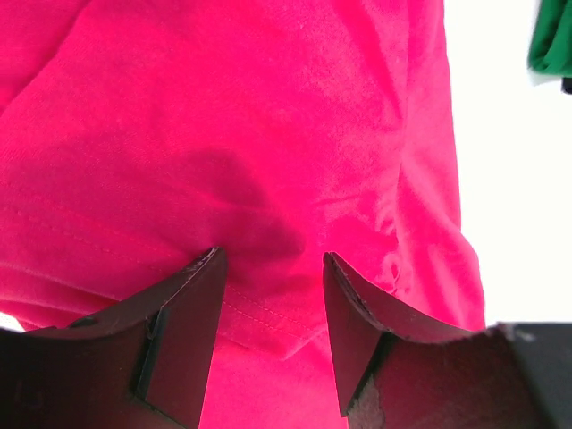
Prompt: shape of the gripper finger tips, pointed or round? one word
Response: Pointed

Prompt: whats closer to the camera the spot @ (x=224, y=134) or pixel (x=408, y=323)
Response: Pixel (x=408, y=323)

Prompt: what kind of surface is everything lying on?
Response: A plain, bright white surface.

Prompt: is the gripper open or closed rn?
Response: open, gap between the fingers

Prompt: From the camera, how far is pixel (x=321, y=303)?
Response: About 17.0 cm

